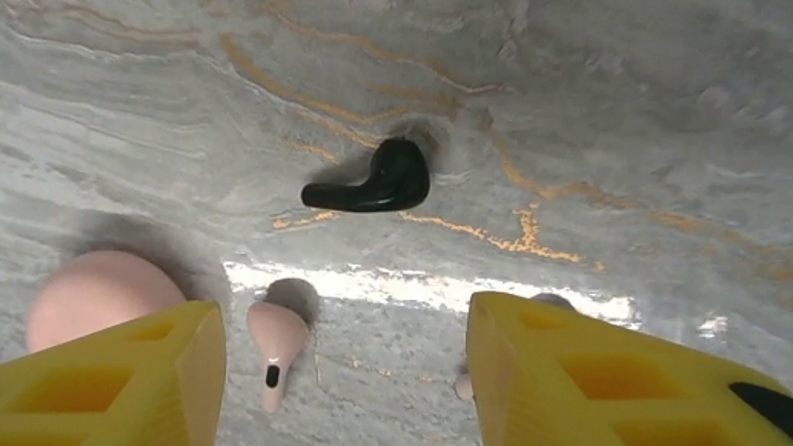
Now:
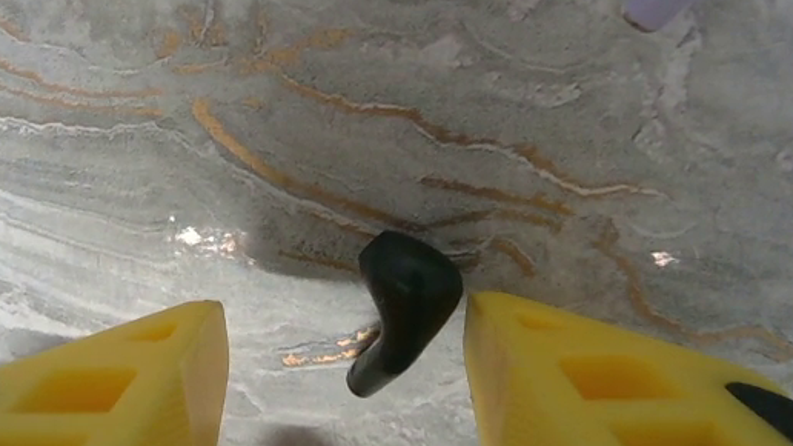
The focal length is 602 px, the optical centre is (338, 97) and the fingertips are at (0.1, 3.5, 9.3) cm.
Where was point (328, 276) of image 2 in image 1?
[305, 158]
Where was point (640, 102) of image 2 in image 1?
[500, 29]
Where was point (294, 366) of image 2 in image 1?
[280, 229]
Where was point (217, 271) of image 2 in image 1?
[231, 158]
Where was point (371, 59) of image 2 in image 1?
[335, 4]
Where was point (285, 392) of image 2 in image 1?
[273, 250]
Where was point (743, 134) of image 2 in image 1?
[563, 48]
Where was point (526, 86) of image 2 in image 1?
[430, 20]
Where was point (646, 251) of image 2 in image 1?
[510, 131]
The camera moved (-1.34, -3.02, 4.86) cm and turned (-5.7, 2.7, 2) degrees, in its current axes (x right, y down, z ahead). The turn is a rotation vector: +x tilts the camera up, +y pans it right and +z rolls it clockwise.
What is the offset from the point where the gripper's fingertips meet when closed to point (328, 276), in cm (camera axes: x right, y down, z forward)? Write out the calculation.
Match in image 1: (305, 158)
Lens distortion: small
Without the rotation = (305, 158) rotated by (5.7, -2.7, -2) degrees = (278, 100)
Disparity in y = 100 - 276 = -176 px
Pixels from centre = 100 - 97 = 3 px
Depth = (focal length * move down - pixels from centre * move ahead) / disparity = (602 * (-3.02) - 3 * 4.86) / (-176) = (-1818.04 - 14.58) / (-176) = -1832.62 / (-176) = 10.4 cm
Right of the camera = (x - centre x) * depth / focal length = (328 - 338) * 10.4 / 602 = -0.2 cm
Down from the camera = (y - centre y) * depth / focal length = (276 - 97) * 10.4 / 602 = 3.1 cm
Offset = (right, down, depth) - fingertips = (-0.2, 3.1, 10.4) - (0.1, 3.5, 9.3) = (-0.3, -0.4, 1.1) cm
If I closed now, would that point be between the fingertips? maybe
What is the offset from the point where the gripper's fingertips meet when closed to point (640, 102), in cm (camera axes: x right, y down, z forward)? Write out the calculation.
Match in image 1: (500, 29)
Lens distortion: small
Without the rotation = (500, 29) rotated by (5.7, -2.7, -2) degrees = (469, -37)
Disparity in x = 469 - 640 = -171 px
Pixels from centre = 469 - 338 = 131 px
Depth = (focal length * move right - pixels from centre * move ahead) / disparity = (602 * (-1.34) - 131 * 4.86) / (-171) = (-806.68 - 636.66) / (-171) = -1443.34 / (-171) = 8.4 cm
Right of the camera = (x - centre x) * depth / focal length = (640 - 338) * 8.4 / 602 = 4.2 cm
Down from the camera = (y - centre y) * depth / focal length = (102 - 97) * 8.4 / 602 = 0.1 cm
Offset = (right, down, depth) - fingertips = (4.2, 0.1, 8.4) - (0.1, 3.5, 9.3) = (4.1, -3.4, -0.9) cm
If I closed now, would that point be between the fingertips? no
